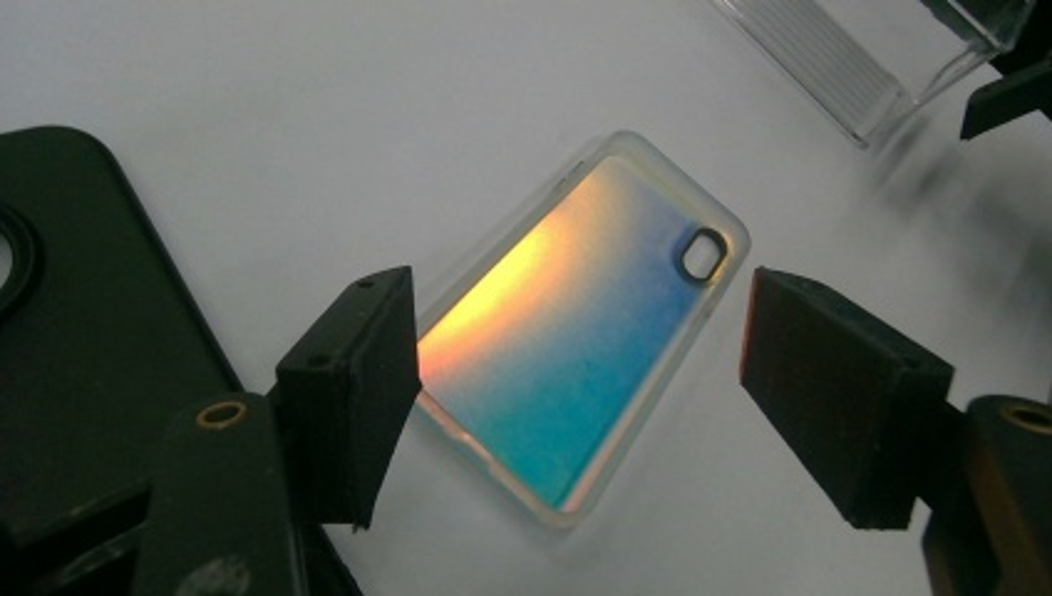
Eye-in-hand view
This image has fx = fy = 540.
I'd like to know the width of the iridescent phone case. roughly 3.1in
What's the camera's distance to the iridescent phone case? Close to 7.3in.
